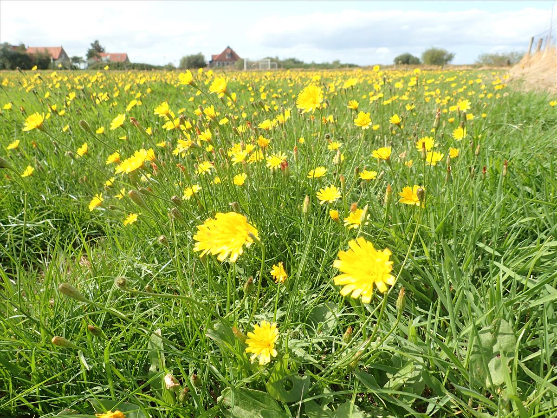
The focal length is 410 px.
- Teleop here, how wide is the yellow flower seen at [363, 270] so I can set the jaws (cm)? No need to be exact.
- 3 centimetres.
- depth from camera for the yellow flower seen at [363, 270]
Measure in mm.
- 188 millimetres.
